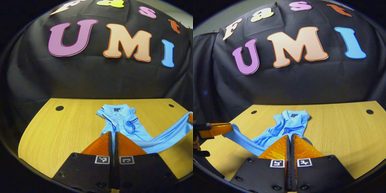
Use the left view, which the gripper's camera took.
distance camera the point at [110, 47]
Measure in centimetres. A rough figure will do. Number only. 42
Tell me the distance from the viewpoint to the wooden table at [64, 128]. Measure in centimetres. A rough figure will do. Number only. 35
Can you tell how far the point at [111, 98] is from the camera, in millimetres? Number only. 599
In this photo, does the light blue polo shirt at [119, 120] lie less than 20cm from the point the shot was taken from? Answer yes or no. no
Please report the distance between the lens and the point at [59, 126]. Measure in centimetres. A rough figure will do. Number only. 36
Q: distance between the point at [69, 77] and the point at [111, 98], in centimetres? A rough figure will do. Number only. 33
